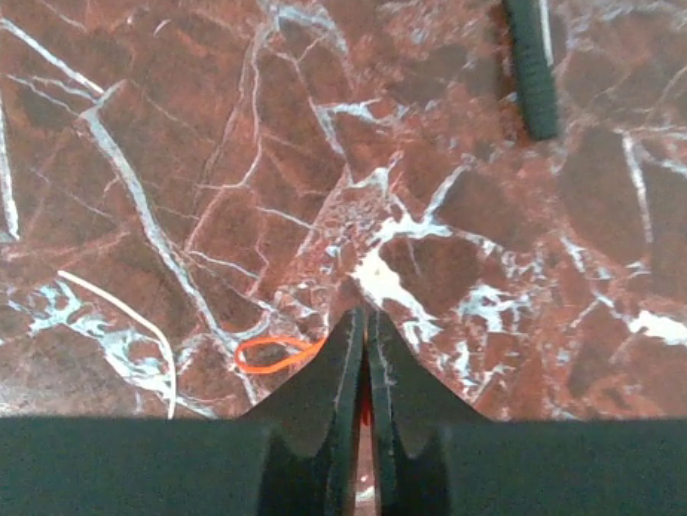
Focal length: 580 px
Relative to the camera, is pixel <0, 42> nearer than pixel <302, 411>? (yes/no) Answer: No
Is pixel <60, 341> at a shallower depth than pixel <628, 124>? (yes/no) Answer: Yes
Find the depth of pixel <5, 240>. Answer: 24.4 centimeters
